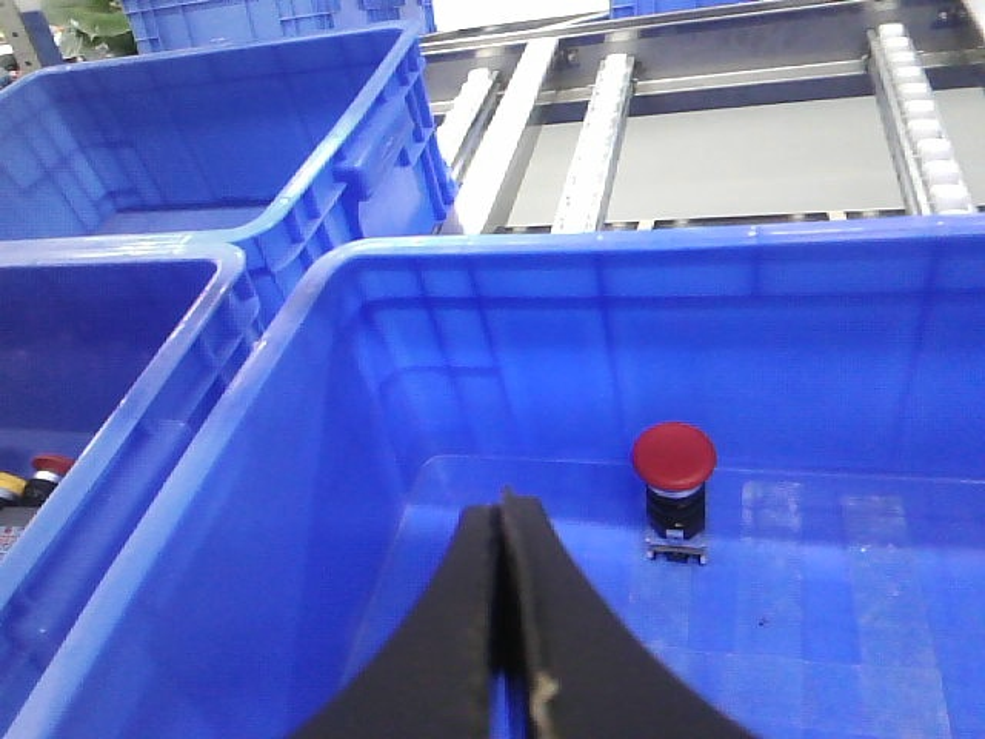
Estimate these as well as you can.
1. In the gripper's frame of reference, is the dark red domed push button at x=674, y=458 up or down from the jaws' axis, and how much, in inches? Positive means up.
-4.0
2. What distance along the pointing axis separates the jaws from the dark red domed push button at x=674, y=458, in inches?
8.7
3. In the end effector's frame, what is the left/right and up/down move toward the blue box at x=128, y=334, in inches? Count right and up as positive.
(-9.1, -3.4)
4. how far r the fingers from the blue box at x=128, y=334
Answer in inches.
16.9
